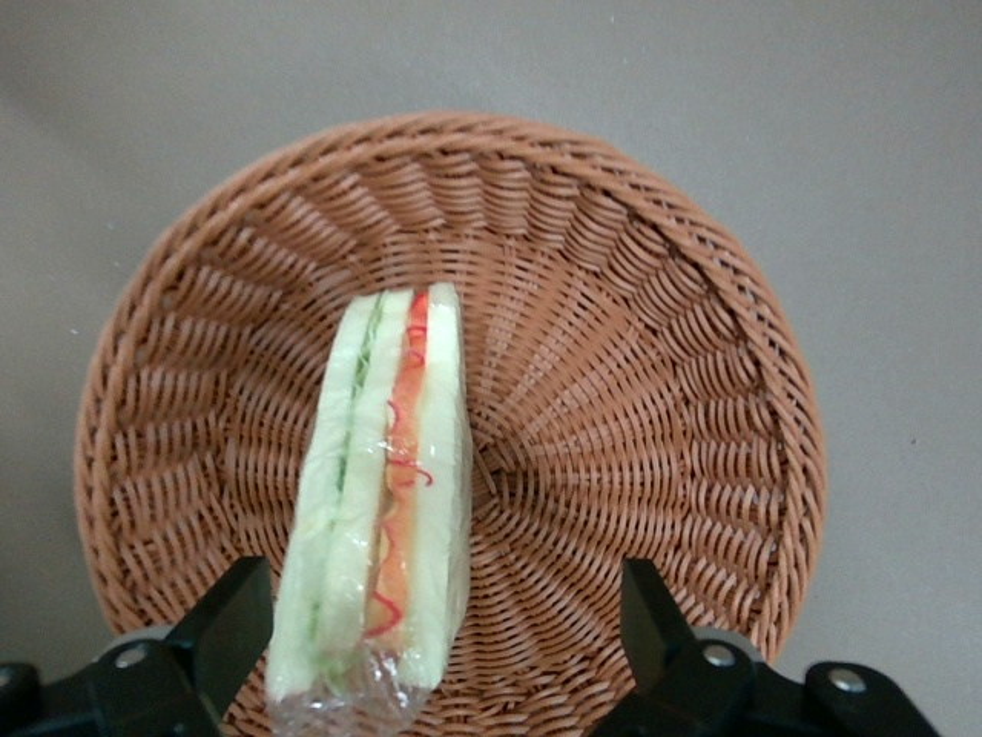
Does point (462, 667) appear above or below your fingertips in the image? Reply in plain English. Point (462, 667) appears below the fingertips in the image.
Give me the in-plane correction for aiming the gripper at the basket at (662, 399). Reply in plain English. 88 millimeters to the right and 24 millimeters up.
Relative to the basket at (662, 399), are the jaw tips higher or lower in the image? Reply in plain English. In the image, the jaw tips appear lower than the basket at (662, 399).
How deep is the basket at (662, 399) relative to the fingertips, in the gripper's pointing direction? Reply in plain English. Around 109 millimeters to go.
